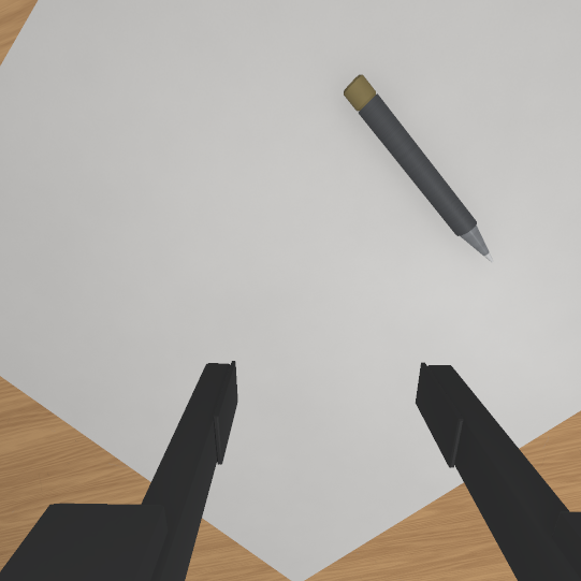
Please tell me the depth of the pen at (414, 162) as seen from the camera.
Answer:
152 millimetres
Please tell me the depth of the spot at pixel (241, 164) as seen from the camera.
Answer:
165 millimetres
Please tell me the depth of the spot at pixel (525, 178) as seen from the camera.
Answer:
162 millimetres
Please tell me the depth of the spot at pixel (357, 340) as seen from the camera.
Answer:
194 millimetres
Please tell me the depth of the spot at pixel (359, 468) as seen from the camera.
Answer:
225 millimetres
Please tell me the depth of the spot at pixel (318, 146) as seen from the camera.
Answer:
161 millimetres
